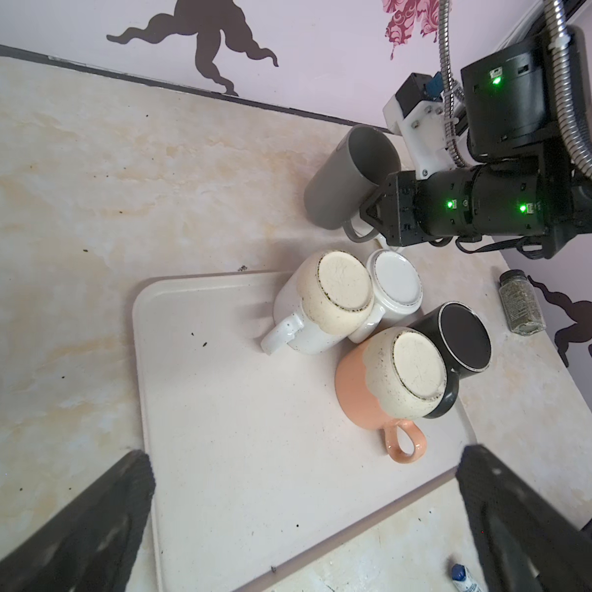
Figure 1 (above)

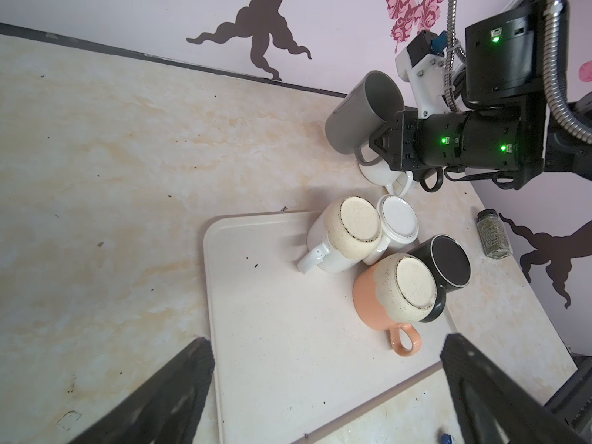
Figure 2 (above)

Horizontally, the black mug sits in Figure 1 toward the right.
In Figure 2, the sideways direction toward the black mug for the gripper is right.
